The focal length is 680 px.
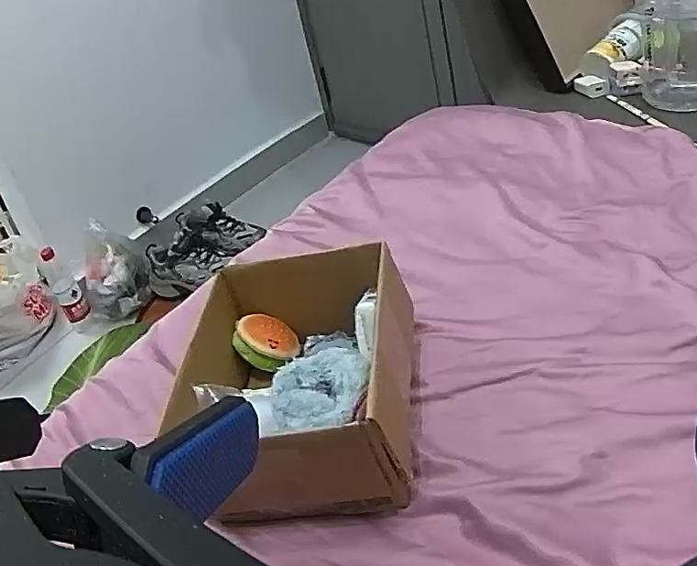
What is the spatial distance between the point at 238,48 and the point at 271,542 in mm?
1525

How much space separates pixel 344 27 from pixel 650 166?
125.2 cm

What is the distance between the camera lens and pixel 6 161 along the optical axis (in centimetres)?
140.1

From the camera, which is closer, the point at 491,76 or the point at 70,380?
the point at 491,76

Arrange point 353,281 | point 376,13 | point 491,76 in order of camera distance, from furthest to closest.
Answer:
1. point 376,13
2. point 491,76
3. point 353,281

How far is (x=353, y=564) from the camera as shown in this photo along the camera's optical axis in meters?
0.426

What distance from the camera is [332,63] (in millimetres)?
1872

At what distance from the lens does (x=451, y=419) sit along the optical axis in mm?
504

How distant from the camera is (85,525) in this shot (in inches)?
3.39

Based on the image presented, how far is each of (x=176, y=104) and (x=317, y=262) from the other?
4.076 ft

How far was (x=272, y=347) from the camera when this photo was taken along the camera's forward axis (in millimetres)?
573

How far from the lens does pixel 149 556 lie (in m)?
0.069

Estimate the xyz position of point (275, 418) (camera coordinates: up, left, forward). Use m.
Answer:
(-0.099, 0.056, 0.499)

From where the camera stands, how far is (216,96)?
1739 mm

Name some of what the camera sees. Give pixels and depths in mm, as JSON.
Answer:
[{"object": "rolled light-blue fluffy towel", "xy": [319, 386], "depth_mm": 482}, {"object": "pink bed sheet", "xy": [685, 295], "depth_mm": 527}, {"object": "burger-shaped plush", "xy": [266, 341], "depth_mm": 576}, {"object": "open cardboard box", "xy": [319, 473], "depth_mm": 430}]

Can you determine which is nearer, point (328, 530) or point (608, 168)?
point (328, 530)

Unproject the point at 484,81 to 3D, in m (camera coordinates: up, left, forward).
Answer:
(0.295, -0.194, 0.960)

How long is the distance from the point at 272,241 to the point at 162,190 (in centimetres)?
104.2
